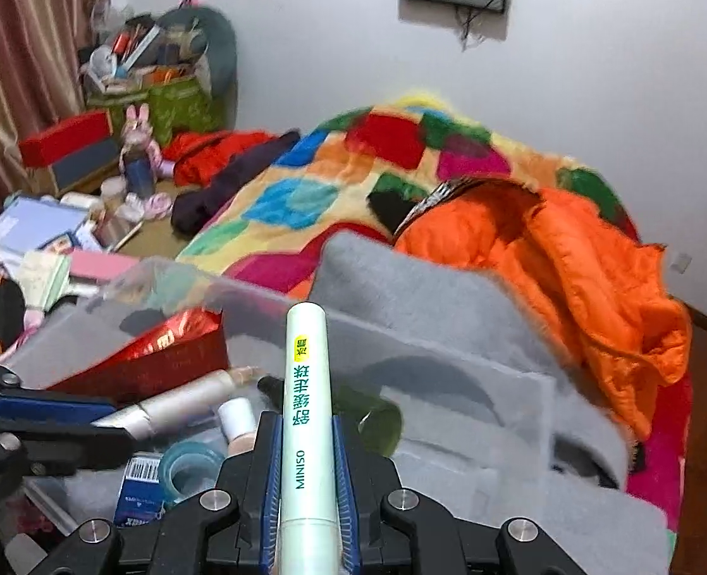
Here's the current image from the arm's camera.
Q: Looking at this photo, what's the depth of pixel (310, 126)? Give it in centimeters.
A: Roughly 169.9 cm.
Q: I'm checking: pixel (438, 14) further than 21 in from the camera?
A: yes
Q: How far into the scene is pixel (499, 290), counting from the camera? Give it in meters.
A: 0.357 m or so.
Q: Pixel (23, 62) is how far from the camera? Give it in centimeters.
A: Maybe 103.3 cm.
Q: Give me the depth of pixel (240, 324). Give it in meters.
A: I'd estimate 0.229 m.
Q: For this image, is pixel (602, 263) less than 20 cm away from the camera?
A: no
